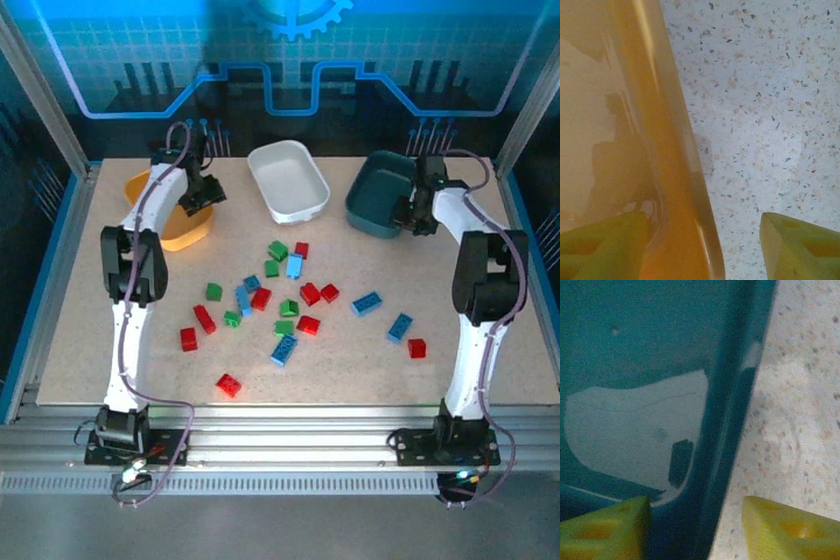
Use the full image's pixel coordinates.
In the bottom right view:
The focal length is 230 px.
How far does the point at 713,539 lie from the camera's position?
134 mm

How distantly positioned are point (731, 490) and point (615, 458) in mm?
73

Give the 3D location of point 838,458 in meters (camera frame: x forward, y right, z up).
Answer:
(0.124, 0.074, -0.021)

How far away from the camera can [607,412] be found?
141 mm

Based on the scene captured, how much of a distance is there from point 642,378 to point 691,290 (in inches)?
2.25

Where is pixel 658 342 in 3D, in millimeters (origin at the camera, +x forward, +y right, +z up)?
(133, -24, 45)

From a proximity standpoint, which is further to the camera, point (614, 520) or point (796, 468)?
point (796, 468)

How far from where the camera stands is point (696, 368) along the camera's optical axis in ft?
0.428

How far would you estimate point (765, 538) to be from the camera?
2.55 inches

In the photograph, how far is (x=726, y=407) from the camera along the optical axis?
13.0cm

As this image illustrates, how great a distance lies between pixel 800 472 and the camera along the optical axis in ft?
0.417

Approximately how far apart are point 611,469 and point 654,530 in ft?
0.148

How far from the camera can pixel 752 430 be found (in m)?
0.130

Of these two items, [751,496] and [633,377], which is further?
[633,377]

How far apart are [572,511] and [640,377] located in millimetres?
94

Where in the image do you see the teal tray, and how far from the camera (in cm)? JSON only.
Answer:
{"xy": [727, 414], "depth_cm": 13.1}

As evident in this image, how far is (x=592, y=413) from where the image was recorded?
142mm
